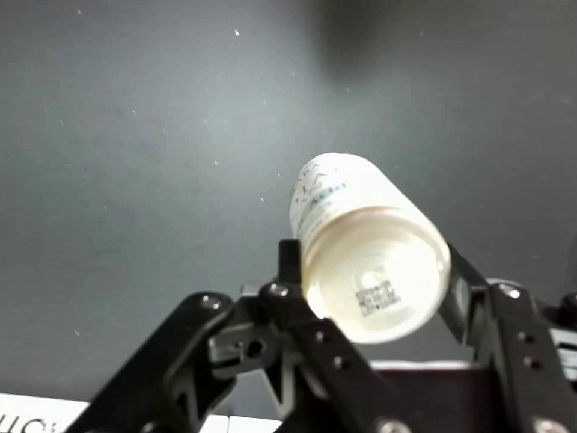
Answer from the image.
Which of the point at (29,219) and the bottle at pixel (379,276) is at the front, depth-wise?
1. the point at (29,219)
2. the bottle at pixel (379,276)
2

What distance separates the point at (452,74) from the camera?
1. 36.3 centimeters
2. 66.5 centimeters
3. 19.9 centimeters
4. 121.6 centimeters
1

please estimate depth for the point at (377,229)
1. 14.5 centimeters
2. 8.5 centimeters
1

